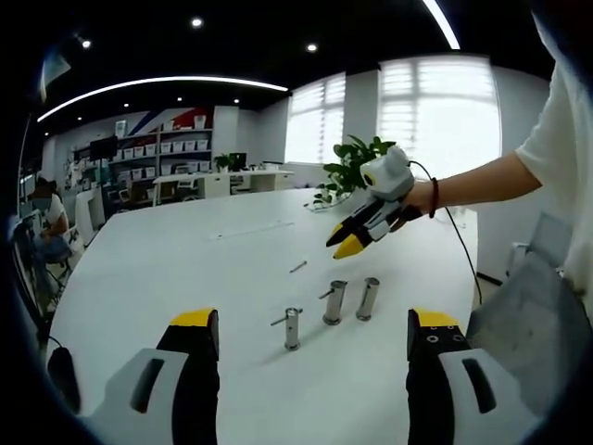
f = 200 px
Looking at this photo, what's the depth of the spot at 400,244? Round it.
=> Its depth is about 54cm.
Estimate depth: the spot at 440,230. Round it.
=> Looks like 70cm.
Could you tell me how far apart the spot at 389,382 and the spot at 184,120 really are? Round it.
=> Roughly 578cm.
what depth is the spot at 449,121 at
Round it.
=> It's about 164cm away.
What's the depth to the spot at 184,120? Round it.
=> It's about 383cm away.
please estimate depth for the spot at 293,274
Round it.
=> About 37cm from the camera.
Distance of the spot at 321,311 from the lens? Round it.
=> That's 28cm.
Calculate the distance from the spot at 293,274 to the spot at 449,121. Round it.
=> They're about 250cm apart.
